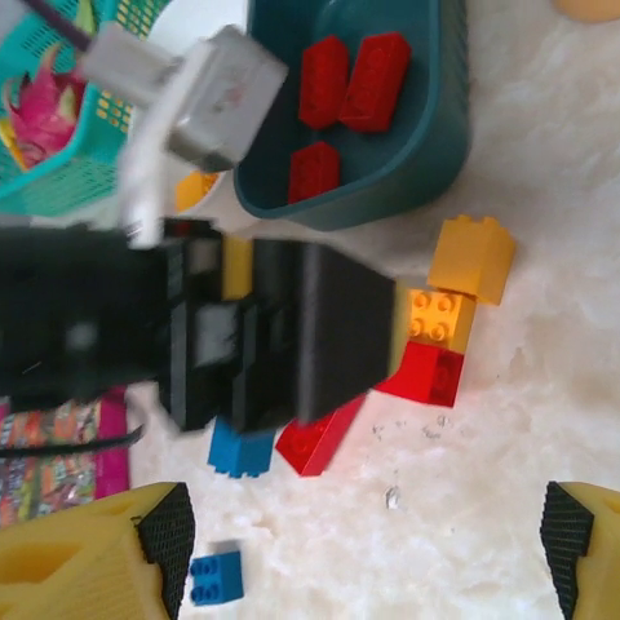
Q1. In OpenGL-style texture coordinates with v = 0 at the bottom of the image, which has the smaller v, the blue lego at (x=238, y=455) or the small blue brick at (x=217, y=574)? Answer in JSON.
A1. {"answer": "the small blue brick"}

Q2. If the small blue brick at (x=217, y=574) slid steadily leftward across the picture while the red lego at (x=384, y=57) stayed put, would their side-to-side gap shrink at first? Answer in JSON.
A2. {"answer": "no"}

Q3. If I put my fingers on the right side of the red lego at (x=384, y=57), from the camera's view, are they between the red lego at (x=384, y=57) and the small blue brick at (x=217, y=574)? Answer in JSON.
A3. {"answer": "no"}

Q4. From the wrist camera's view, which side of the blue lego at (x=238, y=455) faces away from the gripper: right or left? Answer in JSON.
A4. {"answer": "left"}

